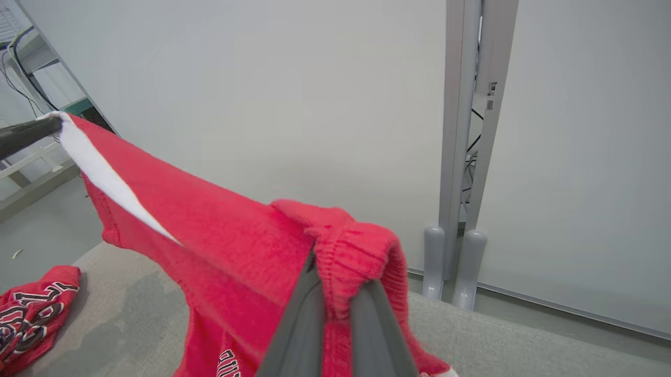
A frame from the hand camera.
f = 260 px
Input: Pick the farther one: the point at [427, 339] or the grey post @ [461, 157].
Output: the grey post @ [461, 157]
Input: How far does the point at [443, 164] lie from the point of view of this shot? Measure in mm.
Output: approximately 409 mm
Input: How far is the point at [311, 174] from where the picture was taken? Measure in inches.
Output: approximately 22.0 in
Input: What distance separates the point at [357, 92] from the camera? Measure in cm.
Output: approximately 39.7 cm
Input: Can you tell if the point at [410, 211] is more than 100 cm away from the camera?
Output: no
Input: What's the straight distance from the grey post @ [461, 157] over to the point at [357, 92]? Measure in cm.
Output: approximately 18.8 cm
